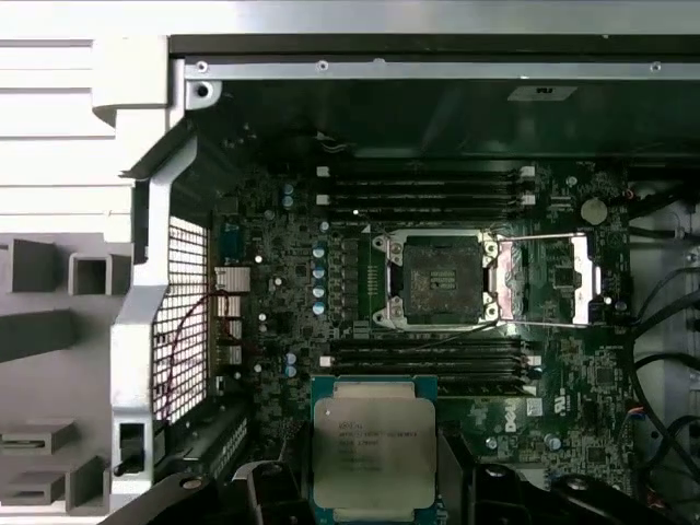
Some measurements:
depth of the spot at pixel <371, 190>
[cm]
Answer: 32.5 cm
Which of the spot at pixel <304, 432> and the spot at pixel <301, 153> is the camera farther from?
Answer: The spot at pixel <301, 153>
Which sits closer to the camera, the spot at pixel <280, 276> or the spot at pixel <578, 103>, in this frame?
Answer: The spot at pixel <578, 103>
